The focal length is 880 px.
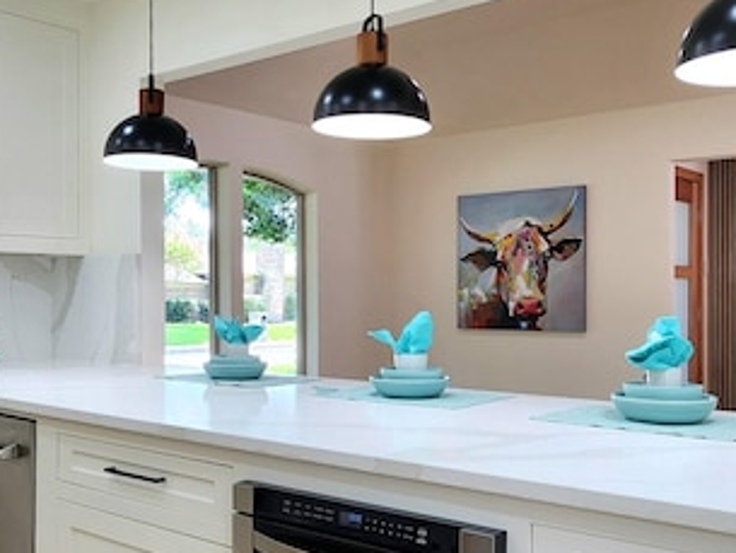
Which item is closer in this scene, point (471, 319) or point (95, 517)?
point (95, 517)

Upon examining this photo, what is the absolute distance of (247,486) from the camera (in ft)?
5.98

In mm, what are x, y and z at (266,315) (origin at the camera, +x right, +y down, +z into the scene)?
(-699, 271, 6035)

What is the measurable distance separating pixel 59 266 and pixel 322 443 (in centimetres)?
257

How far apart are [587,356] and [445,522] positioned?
15.3ft

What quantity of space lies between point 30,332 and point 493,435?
2.65m

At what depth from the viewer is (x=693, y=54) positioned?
1.62 m

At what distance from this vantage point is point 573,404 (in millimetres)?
2392

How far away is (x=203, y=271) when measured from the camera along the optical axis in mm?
5579

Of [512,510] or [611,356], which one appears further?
[611,356]

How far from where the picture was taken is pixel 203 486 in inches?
76.3

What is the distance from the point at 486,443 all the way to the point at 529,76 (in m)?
3.73

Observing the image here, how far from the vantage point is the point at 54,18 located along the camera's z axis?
3682 mm

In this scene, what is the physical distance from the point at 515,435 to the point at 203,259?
399cm

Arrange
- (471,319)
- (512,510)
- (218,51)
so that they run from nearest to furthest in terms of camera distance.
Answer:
1. (512,510)
2. (218,51)
3. (471,319)

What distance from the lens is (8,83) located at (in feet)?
11.5

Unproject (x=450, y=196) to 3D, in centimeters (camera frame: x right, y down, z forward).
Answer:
(61, -58, 669)

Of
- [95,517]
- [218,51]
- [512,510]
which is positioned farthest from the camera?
[218,51]

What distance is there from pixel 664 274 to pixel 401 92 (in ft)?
12.9

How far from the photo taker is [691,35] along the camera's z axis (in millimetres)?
1649

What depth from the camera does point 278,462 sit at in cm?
180

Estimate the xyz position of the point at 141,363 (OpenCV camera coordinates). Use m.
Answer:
(-0.95, 0.37, 3.66)
